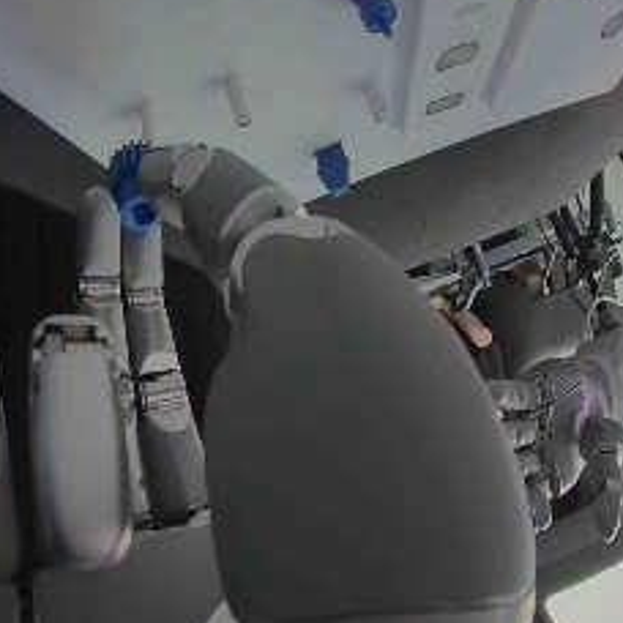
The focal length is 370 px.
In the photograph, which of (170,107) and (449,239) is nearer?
(170,107)

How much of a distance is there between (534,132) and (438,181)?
0.10m

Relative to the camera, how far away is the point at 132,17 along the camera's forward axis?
0.328 ft

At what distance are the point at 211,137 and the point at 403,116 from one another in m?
0.12

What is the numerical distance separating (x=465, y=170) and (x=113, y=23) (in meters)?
0.34

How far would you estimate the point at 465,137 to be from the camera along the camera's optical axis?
274mm

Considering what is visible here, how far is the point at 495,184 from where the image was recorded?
42.1cm

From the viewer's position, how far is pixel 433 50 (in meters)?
0.16

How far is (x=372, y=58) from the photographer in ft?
0.55

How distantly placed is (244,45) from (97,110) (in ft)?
0.22

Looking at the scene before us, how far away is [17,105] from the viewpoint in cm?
10.4

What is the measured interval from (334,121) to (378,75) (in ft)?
0.12

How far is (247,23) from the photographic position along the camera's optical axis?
0.406 ft

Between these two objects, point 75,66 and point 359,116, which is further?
point 359,116

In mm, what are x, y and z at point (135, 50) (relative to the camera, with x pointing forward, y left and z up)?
(112, 62, 79)

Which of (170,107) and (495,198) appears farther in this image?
(495,198)

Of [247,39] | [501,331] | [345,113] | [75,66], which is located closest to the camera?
[75,66]

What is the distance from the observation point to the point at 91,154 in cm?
14.7

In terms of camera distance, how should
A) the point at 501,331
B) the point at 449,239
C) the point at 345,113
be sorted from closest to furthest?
the point at 345,113 → the point at 449,239 → the point at 501,331

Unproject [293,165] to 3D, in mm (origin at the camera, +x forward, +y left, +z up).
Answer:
(233, 10, 76)

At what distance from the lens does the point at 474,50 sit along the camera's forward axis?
0.549ft

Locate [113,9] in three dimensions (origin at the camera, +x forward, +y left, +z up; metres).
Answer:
(0.094, 0.061, 0.082)

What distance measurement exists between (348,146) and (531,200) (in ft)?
1.48
